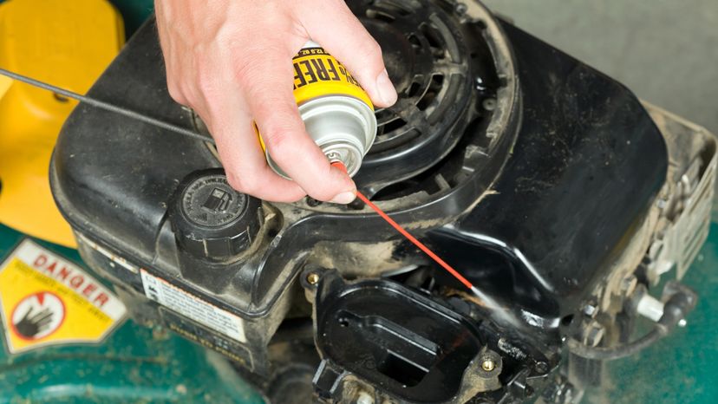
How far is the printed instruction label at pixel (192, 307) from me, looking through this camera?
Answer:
~37.5 in
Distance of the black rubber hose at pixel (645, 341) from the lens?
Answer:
~38.3 in
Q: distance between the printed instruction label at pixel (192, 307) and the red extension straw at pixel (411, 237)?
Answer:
~5.6 in
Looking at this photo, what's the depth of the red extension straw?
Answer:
~36.1 in
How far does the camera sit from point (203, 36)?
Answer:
~33.9 in
